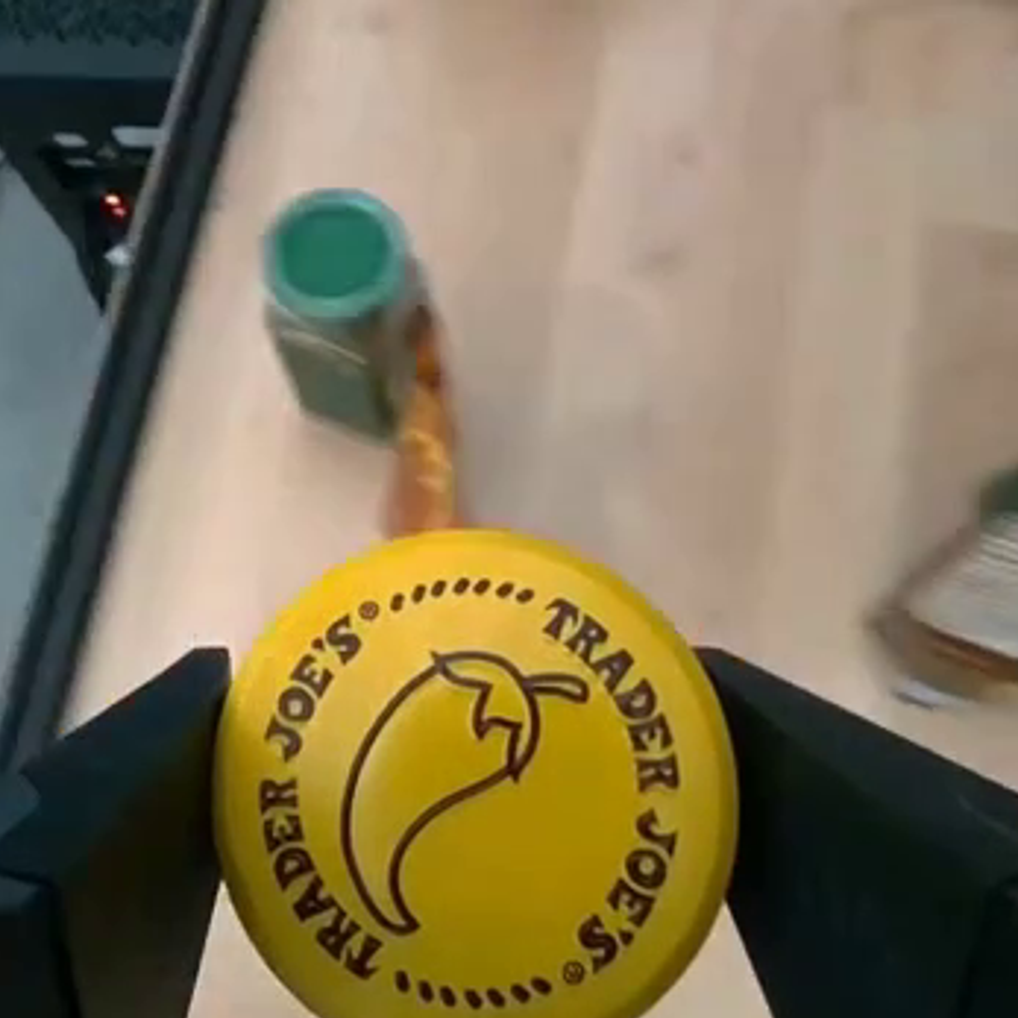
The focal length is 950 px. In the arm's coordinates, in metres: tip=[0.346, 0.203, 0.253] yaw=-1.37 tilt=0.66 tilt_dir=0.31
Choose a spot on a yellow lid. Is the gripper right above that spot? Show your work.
Yellow lid: at (476, 764)
Where the gripper would land: (465, 704)
Offset right in the image ≈ 0.001 m
Offset up in the image ≈ -0.009 m
Image right, in the arm's axes = (cos(yaw), sin(yaw)) = (cos(-1.37), sin(-1.37)) = (0.199, -0.980)
Image up, in the arm's axes = (-sin(yaw), cos(yaw)) = (0.980, 0.199)
Move = offset right × image right + offset up × image up = 0.001 × (0.199, -0.980) + (-0.009) × (0.980, 0.199) = (-0.009, -0.003) m
Target = tip + move = (0.346, 0.203) + (-0.009, -0.003) = (0.337, 0.200) m
Distance to move = √((-0.009)² + (-0.003)²) = 0.009 m
Lined up (within 0.02 m)? 0.009 < 0.02, so yes
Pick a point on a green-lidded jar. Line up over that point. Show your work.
Green-lidded jar: at (347, 297)
Where the gripper would land: (465, 704)
Offset right in the image ≈ -0.032 m
Offset up in the image ≈ 0.142 m
Image right, in the arm's axes = (cos(yaw), sin(yaw)) = (cos(-1.37), sin(-1.37)) = (0.199, -0.980)
Image up, in the arm's axes = (-sin(yaw), cos(yaw)) = (0.980, 0.199)
Move = offset right × image right + offset up × image up = -0.032 × (0.199, -0.980) + 0.142 × (0.980, 0.199) = (0.133, 0.060) m
Target = tip + move = (0.346, 0.203) + (0.133, 0.060) = (0.479, 0.263) m
Distance to move = √(0.133² + 0.060²) = 0.146 m
Lined up already (within 0.02 m)? 0.146 ≥ 0.02, so no
